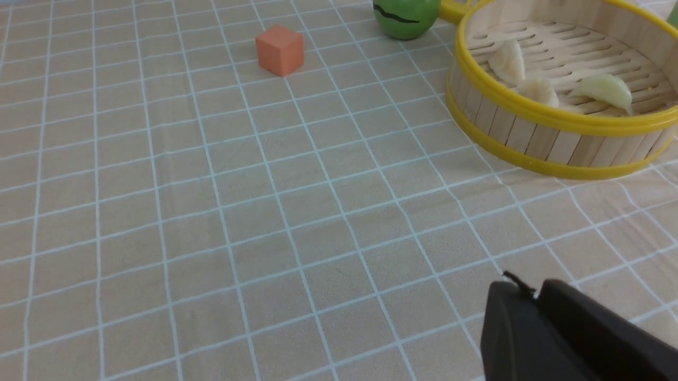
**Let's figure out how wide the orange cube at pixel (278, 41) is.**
4.9cm

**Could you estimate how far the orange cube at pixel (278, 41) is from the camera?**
49.4cm

